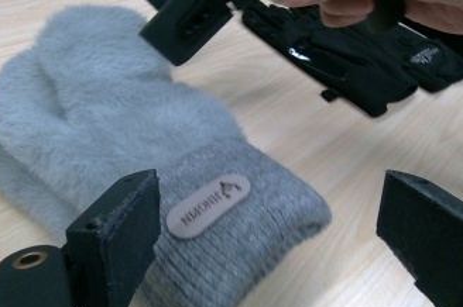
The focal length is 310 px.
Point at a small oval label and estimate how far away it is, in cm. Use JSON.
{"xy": [208, 206], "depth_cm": 11.8}
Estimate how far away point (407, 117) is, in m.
0.297
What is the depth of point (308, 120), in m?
0.266
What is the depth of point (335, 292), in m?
0.177
